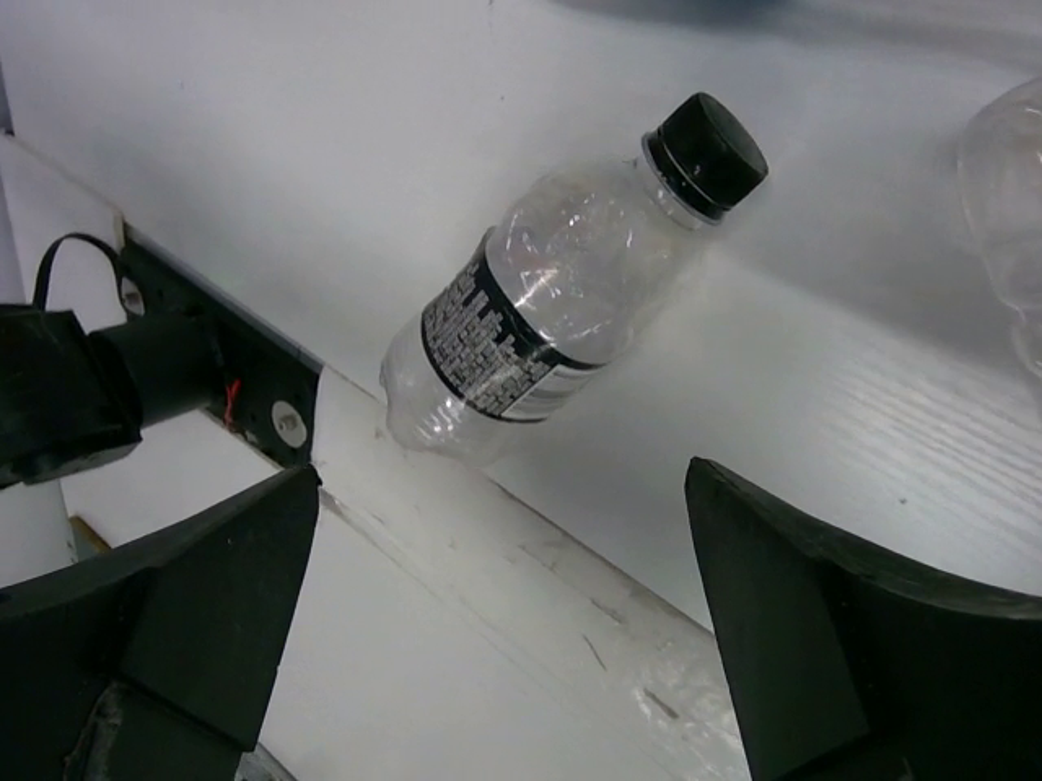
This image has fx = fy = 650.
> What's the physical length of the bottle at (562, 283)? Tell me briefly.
15.1 centimetres, roughly.
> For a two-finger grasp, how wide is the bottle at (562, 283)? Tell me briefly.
It measures about 5.4 centimetres.
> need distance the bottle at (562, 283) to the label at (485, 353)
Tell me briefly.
It comes to 3.4 centimetres.
